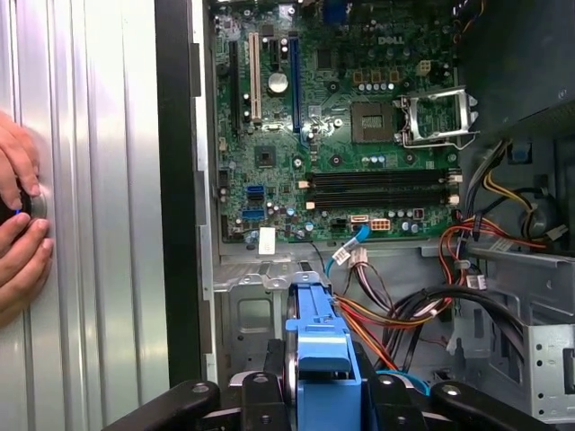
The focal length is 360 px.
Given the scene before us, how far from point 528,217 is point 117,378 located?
0.443m

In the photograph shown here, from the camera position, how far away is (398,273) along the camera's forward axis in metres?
0.372

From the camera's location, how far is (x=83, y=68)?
1.243 ft

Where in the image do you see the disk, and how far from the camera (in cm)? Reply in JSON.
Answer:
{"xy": [321, 346], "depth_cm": 11.9}

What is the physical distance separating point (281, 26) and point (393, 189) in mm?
202

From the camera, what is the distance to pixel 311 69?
360 millimetres

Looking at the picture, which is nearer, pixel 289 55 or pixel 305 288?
pixel 305 288

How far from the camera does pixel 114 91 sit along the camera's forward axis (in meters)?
0.379

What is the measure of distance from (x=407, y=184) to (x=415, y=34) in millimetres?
154

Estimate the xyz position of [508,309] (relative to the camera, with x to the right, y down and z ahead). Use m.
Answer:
(0.166, 0.067, 0.266)

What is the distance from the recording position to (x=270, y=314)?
14.77 inches

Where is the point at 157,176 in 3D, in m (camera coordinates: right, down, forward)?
(-0.139, -0.047, 0.379)

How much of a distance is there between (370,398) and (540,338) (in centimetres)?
17.3

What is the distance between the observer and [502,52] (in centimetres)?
29.3

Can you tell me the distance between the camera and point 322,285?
204 millimetres

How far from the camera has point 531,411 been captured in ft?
0.709

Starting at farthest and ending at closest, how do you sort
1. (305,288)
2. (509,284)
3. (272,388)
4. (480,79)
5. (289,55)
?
1. (289,55)
2. (480,79)
3. (509,284)
4. (305,288)
5. (272,388)

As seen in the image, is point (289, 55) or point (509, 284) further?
point (289, 55)
